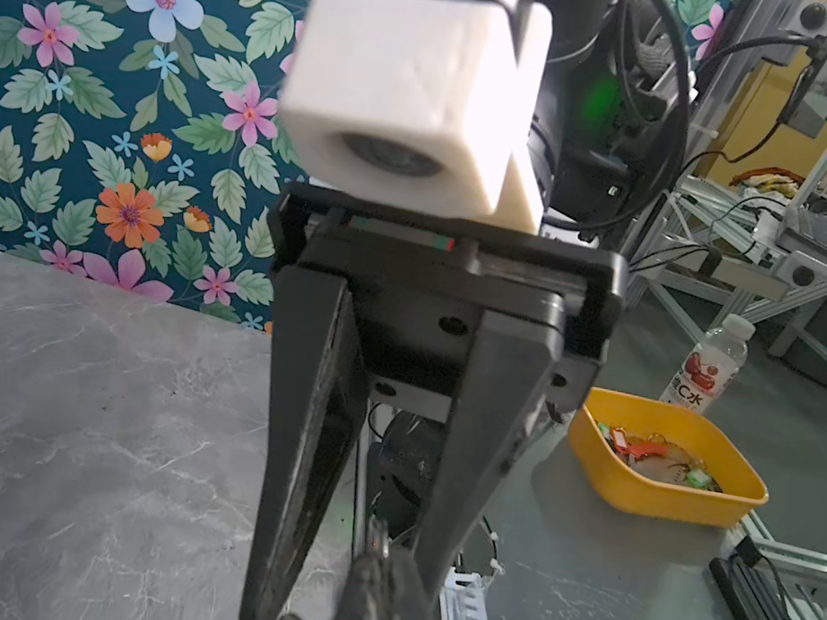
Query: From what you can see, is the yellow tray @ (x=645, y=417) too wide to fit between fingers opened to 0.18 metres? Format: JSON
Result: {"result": true}
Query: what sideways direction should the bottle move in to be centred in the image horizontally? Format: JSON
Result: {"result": "left"}
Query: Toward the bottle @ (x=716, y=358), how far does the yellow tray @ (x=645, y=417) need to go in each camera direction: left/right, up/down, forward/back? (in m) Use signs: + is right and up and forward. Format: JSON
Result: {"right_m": 0.126, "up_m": 0.075, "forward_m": 0.034}
